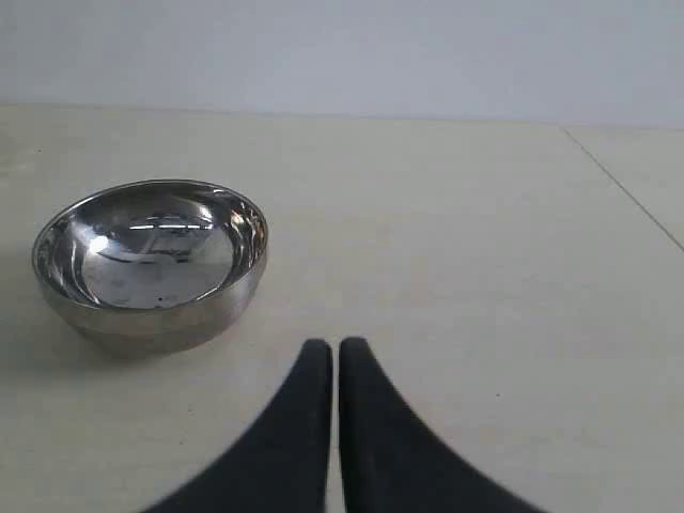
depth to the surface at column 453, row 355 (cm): 35
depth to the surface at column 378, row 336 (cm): 36
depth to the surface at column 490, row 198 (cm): 52
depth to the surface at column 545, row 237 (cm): 47
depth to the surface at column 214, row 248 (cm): 41
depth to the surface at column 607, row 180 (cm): 57
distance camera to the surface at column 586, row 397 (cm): 33
